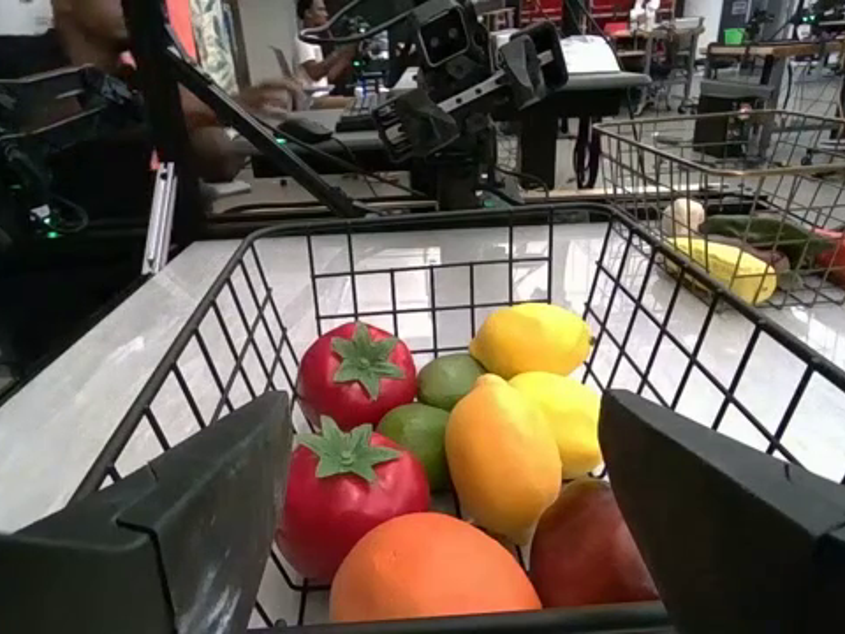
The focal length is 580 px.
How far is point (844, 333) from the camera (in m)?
0.43
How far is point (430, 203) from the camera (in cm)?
83.5
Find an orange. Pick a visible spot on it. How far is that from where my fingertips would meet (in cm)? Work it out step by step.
Where the fingertips would meet: pixel (450, 416), depth ≈ 10.9 cm
Orange: pixel (426, 569), depth ≈ 18.3 cm
Ahead = object depth - fingertip depth = 18.3 - 10.9 = 7.4 cm
Right of the fingertips ≈ 0.0 cm
Down from the fingertips ≈ 6.2 cm
Distance = √(ahead² + right² + down²) = √(7.4² + 0.0² + 6.2²) = 9.7 cm
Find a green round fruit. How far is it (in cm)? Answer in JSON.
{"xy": [414, 423], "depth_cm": 30.0}
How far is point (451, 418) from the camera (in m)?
0.29
